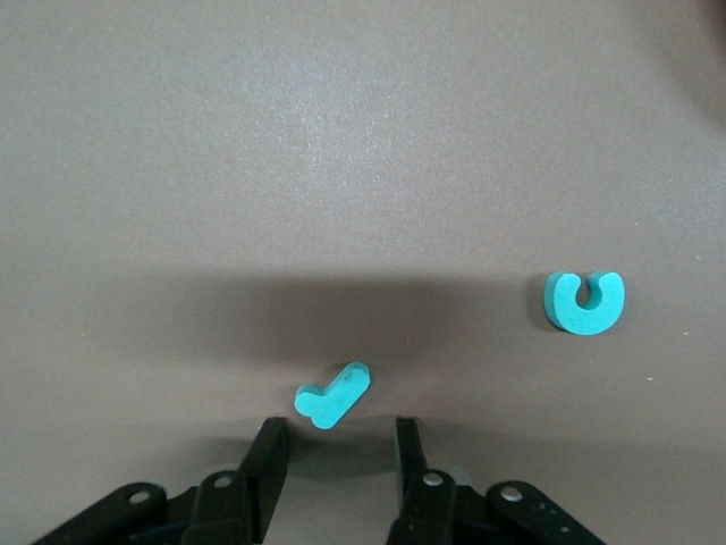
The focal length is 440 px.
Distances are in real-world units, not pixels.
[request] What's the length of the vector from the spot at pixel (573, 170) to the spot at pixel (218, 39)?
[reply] ~12.4 cm
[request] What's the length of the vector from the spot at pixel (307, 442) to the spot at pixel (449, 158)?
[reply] ~11.0 cm
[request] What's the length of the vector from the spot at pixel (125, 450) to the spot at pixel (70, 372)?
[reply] ~3.3 cm
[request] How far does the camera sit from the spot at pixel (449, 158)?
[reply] ~14.7 cm
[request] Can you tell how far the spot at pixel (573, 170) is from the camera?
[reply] ~14.8 cm
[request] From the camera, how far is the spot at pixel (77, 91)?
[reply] ~13.9 cm
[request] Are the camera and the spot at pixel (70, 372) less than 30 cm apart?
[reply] yes
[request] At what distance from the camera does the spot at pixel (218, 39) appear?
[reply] ~13.9 cm
